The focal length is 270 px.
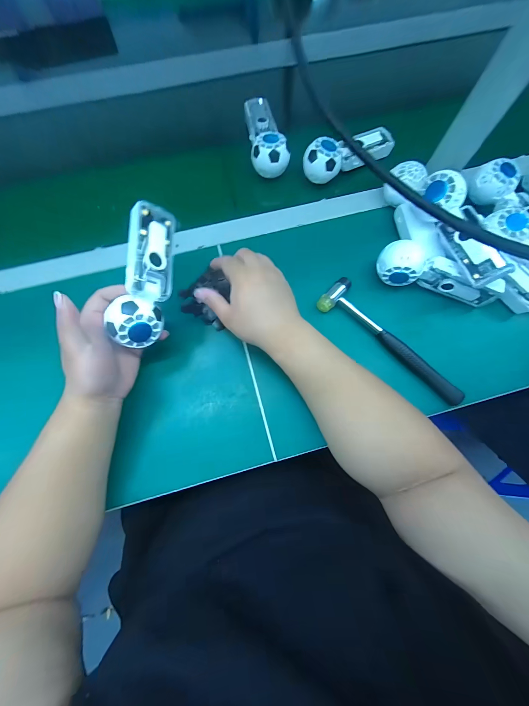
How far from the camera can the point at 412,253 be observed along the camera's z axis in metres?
0.38

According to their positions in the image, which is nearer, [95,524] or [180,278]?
[95,524]

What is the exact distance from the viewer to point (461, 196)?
0.37 metres

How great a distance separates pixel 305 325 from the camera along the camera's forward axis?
33.2cm

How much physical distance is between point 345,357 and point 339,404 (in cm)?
5.8

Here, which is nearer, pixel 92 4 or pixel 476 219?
pixel 476 219

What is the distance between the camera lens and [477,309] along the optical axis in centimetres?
42.4

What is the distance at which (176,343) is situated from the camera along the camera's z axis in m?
0.41

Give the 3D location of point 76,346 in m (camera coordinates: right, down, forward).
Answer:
(-0.190, -0.007, 0.276)

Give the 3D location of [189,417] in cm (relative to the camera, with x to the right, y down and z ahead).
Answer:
(-10.7, 9.2, 39.1)

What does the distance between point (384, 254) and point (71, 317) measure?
0.40 metres

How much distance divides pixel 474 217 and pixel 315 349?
29.0 centimetres

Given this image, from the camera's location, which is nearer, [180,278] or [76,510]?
[76,510]

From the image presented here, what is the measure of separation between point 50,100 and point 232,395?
2.802ft

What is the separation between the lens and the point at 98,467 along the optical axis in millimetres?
330

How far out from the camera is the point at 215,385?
401 millimetres

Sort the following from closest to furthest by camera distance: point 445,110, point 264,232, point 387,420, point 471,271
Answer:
point 387,420, point 471,271, point 264,232, point 445,110

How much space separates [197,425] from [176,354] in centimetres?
10.8

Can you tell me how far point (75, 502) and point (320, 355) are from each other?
0.33 m

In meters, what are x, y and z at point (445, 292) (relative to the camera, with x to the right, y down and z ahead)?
(0.273, -0.092, 0.411)

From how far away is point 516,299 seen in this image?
40.3 centimetres

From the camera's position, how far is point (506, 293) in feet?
1.33

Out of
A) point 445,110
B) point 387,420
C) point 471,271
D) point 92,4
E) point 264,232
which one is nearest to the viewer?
point 387,420
